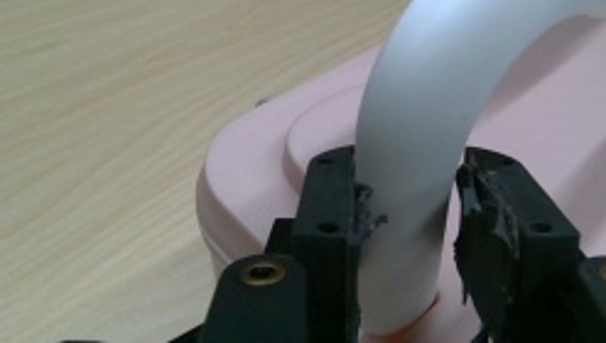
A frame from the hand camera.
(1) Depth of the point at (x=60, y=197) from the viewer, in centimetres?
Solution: Estimated at 32.0 centimetres.
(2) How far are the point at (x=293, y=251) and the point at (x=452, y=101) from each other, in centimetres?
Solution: Around 3.4 centimetres.
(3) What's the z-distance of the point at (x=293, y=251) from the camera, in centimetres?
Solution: The camera is 7.7 centimetres from the point at (x=293, y=251).
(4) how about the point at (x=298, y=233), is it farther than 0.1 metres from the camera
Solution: No
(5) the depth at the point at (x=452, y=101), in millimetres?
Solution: I'd estimate 82 millimetres.
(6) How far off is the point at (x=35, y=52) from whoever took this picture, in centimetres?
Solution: Close to 39.9 centimetres.
